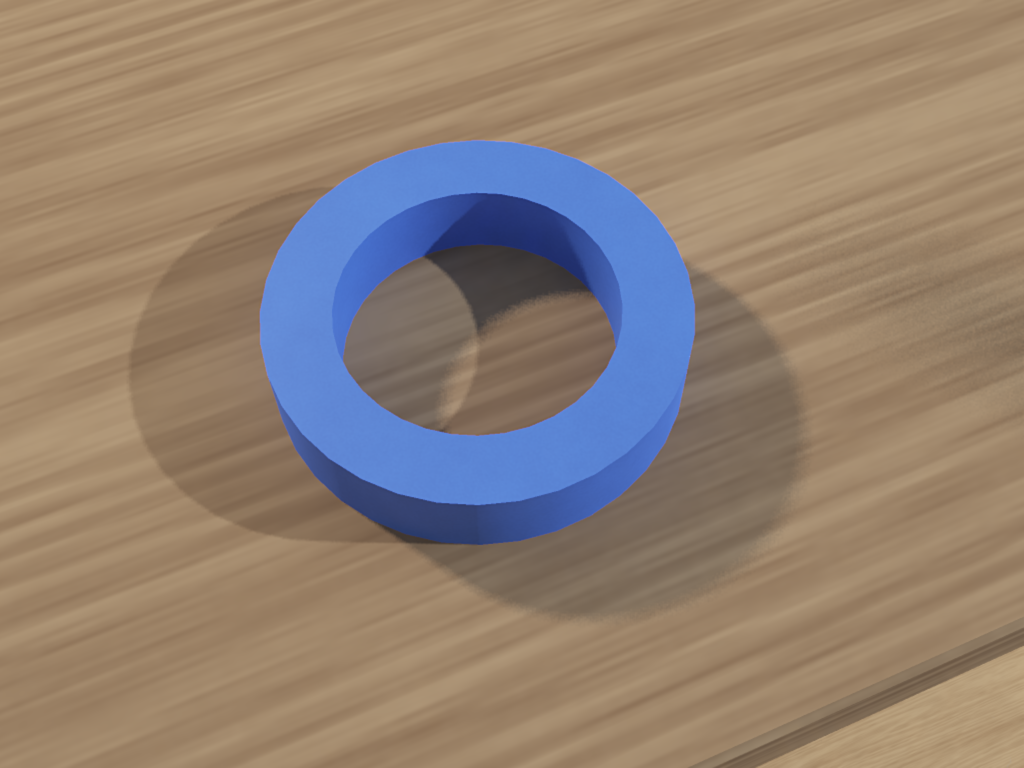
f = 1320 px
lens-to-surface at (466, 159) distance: 15 inches.
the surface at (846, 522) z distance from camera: 13 inches.
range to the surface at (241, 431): 14 inches.
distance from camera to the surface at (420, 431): 13 inches.
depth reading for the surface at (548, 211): 14 inches.
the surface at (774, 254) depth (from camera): 15 inches.
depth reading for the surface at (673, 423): 14 inches.
